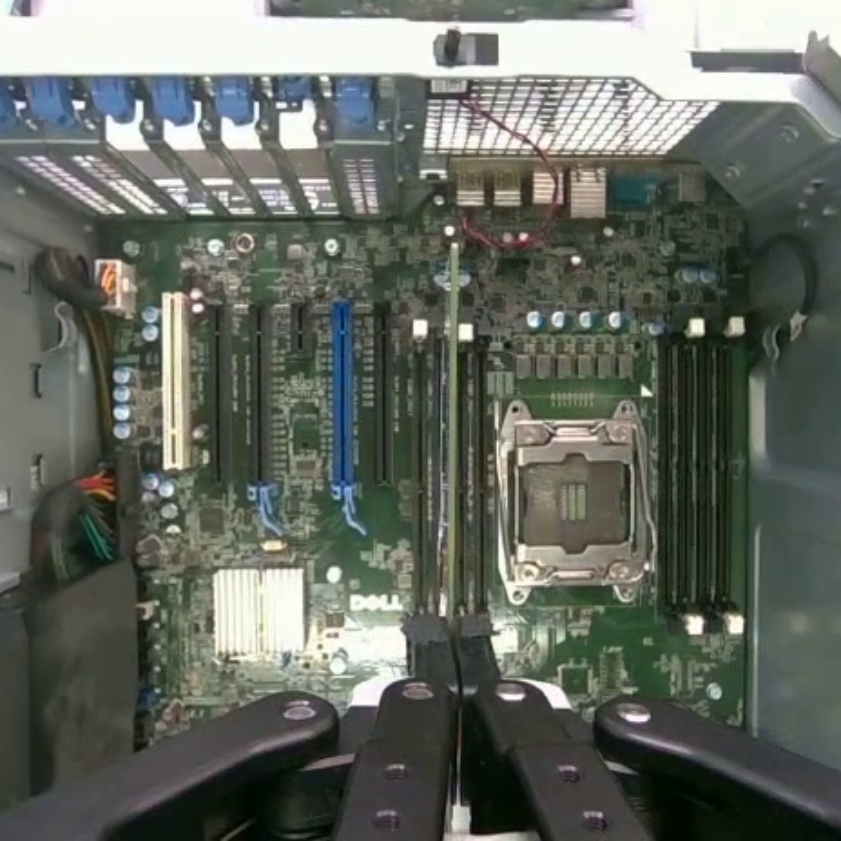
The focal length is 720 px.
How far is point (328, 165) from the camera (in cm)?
27.8
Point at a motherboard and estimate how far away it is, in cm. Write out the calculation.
Position in the image: (386, 423)
Edge pixels: (140, 462), (745, 443)
Size in pixels = √((745 - 140)² + (462 - 443)²) = 605 px
Actual size ≈ 30.6 cm
Distance from the camera = focal length · actual size / size in pixels = 720 · 30.6 / 605 = 36.4 cm
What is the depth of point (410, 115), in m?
0.273
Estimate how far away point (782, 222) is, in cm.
32.5
